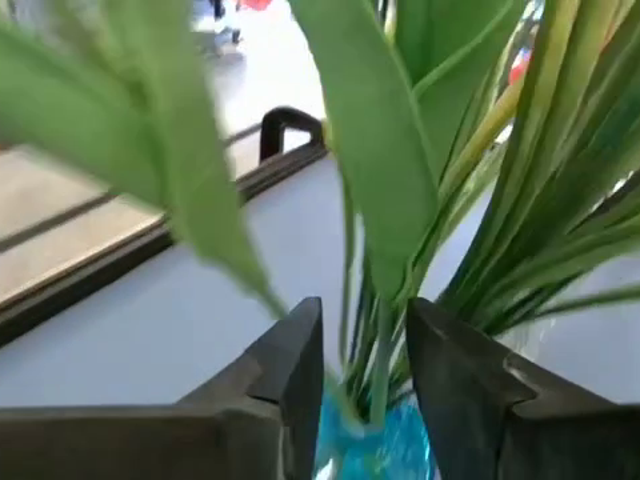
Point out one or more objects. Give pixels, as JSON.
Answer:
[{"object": "stems", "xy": [366, 359]}]

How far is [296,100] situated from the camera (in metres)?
2.93

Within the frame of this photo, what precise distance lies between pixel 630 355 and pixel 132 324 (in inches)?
14.59

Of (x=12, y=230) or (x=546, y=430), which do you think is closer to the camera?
(x=546, y=430)

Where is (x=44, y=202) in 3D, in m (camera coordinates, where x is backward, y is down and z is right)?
(-1.820, -0.160, -1.159)

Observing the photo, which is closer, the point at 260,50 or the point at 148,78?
the point at 148,78

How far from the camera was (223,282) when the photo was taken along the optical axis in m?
0.35

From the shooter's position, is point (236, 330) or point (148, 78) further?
point (236, 330)

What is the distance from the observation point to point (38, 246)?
1593mm

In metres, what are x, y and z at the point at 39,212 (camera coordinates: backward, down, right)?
(-1.757, -0.111, -1.141)

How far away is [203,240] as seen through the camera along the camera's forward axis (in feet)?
0.30

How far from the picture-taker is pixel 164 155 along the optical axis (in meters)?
0.08

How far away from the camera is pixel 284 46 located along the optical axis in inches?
156.05

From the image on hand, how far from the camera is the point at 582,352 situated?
320 millimetres

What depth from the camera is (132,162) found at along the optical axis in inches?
3.05

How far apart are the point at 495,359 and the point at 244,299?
0.919 feet

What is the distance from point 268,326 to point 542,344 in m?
0.21

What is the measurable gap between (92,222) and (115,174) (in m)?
1.88
